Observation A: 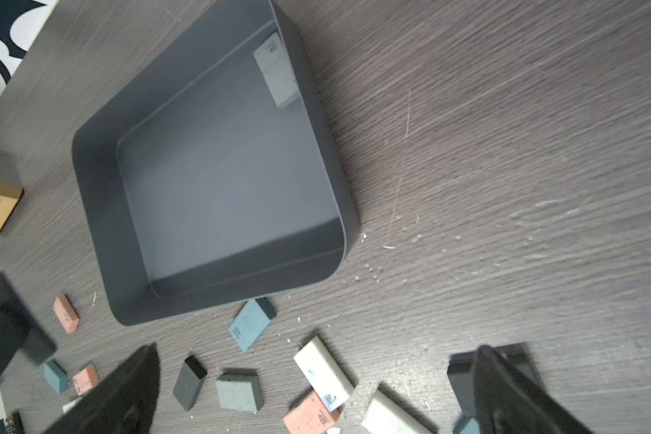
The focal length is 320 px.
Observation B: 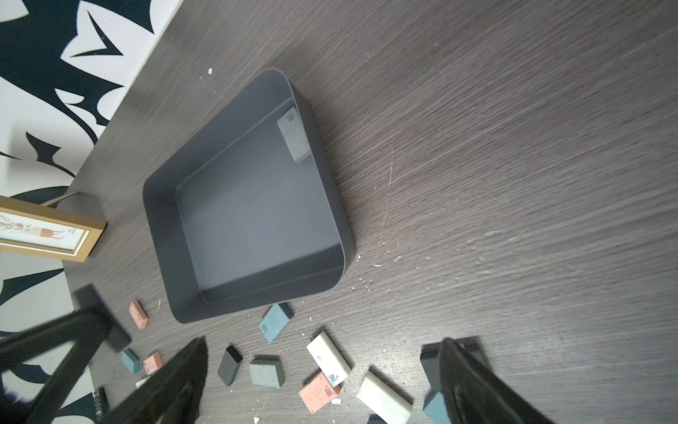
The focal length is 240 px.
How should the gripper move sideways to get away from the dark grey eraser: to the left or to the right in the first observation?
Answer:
right
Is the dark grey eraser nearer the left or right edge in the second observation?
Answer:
left
